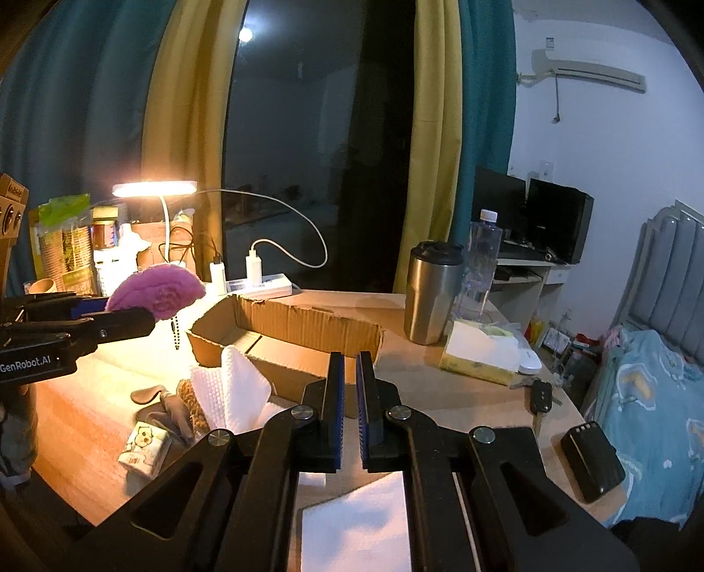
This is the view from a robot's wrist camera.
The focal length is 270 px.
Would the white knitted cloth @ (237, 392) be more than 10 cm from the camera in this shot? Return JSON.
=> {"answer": true}
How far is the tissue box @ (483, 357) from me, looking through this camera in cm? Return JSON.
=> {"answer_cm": 35}
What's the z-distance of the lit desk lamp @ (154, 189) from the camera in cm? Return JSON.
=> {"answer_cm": 34}
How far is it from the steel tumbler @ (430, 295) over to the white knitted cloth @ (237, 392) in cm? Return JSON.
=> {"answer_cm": 31}
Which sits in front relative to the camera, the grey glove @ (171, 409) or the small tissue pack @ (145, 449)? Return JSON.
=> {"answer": "small tissue pack"}
